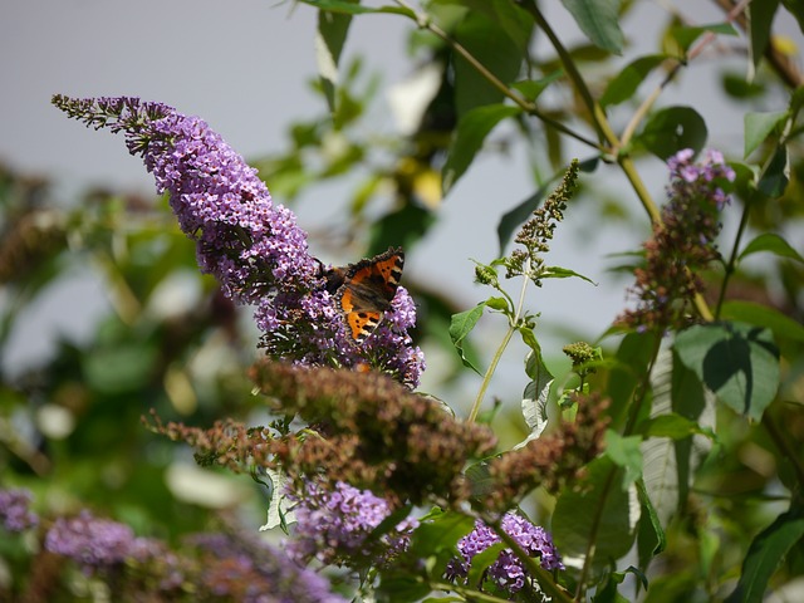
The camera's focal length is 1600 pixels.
What depth would a depth sensor at the camera report for the surface at 341,304? In this image, the depth of the surface at 341,304 is roughly 66.1 cm.
what is distance of the blurred green leaf located at 733,363 to the camera From where the picture was taken, the blurred green leaf located at 733,363 is about 63.9 cm away.
How far back from the lens is the surface at 726,338? The picture puts the surface at 726,338 at a depth of 64.4 cm.
Find the distance between the butterfly located at 366,290 and the green leaf located at 596,515. The straight-line distance between the butterfly located at 366,290 and the green leaf located at 596,515 is 14.3 cm.
In this picture, how far from the camera is the butterfly located at 366,290? The butterfly located at 366,290 sits 67.1 cm from the camera.
Estimate depth: the green stem located at 501,346. In this image, the depth of the green stem located at 501,346 is roughly 65.4 cm.
Kindly provide the distance between the blurred green leaf located at 733,363 and the clump of flowers located at 249,239. The blurred green leaf located at 733,363 and the clump of flowers located at 249,239 sit about 20.3 cm from each other.
